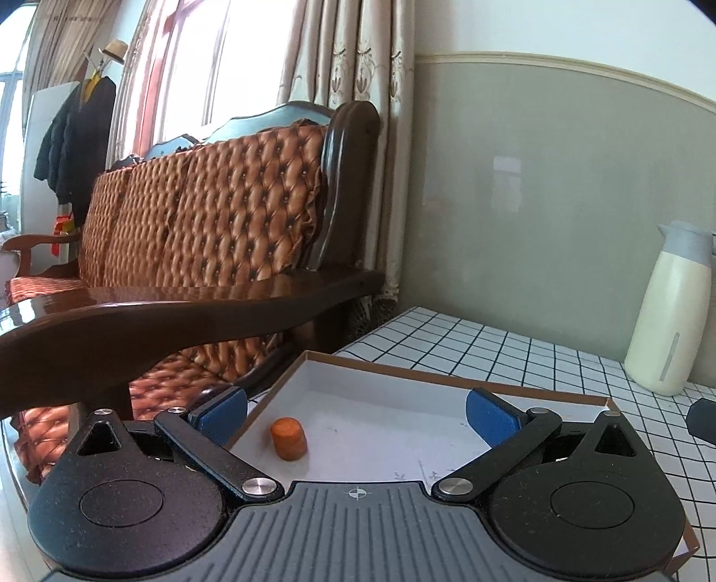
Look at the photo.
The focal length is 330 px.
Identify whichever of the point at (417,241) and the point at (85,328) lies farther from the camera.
The point at (417,241)
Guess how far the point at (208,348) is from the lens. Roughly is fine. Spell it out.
Sixty-six centimetres
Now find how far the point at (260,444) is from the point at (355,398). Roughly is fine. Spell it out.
Twelve centimetres
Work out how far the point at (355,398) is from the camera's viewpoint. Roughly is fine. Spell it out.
Thirty-three centimetres
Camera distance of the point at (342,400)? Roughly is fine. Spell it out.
Thirty-three centimetres
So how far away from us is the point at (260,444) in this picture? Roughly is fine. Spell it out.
Twenty-three centimetres
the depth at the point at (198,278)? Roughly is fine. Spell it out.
Sixty-eight centimetres
